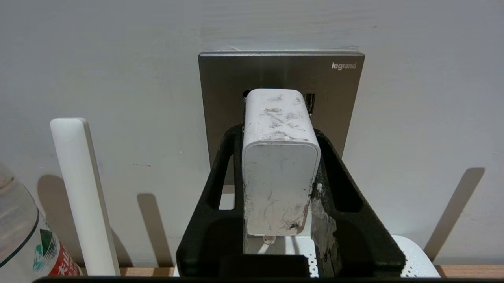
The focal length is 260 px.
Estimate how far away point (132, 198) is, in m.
0.192
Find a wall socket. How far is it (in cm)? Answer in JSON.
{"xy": [338, 90], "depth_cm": 13.8}
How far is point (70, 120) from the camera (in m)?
0.102
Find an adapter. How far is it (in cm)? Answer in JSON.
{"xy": [278, 157], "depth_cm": 9.7}
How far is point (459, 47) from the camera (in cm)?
13.6
